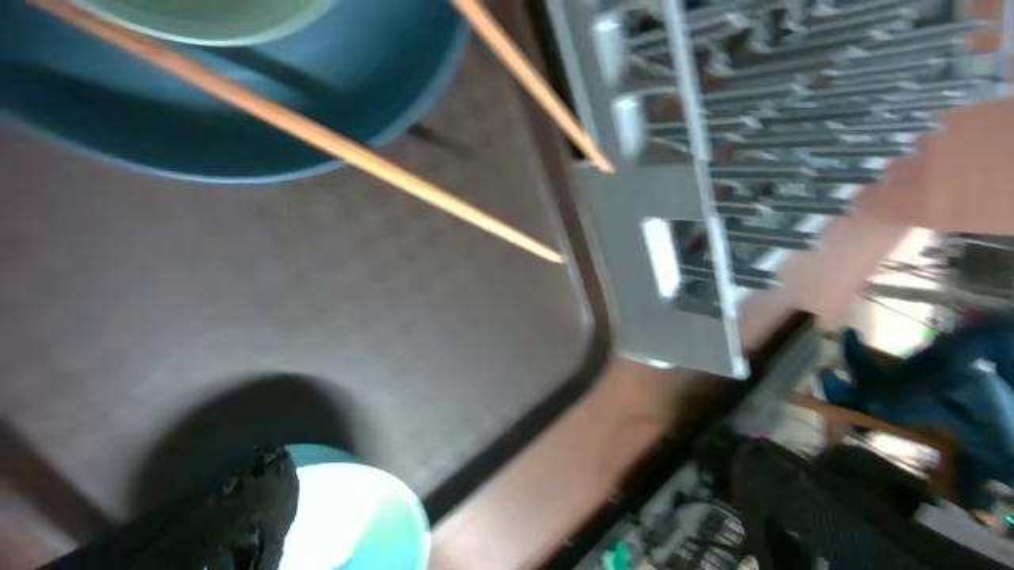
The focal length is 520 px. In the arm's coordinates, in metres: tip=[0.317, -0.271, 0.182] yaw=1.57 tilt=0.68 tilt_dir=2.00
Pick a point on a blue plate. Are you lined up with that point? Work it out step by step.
Blue plate: pixel (360, 70)
Going straight down, the gripper lands at: (274, 294)
Offset right in the picture ≈ 0.039 m
Offset up in the picture ≈ 0.102 m
Picture right, in the arm's axes = (cos(yaw), sin(yaw)) = (cos(1.57), sin(1.57)) = (0.001, 1.000)
Picture up, in the arm's axes = (-sin(yaw), cos(yaw)) = (-1.000, 0.001)
Move = offset right × picture right + offset up × picture up = 0.039 × (0.001, 1.000) + 0.102 × (-1.000, 0.001) = (-0.102, 0.039) m
New position = tip + move = (0.317, -0.271) + (-0.102, 0.039) = (0.215, -0.232) m
Distance to move = √((-0.102)² + 0.039²) = 0.109 m
Lined up (within 0.02 m)? 0.109 ≥ 0.02, so no
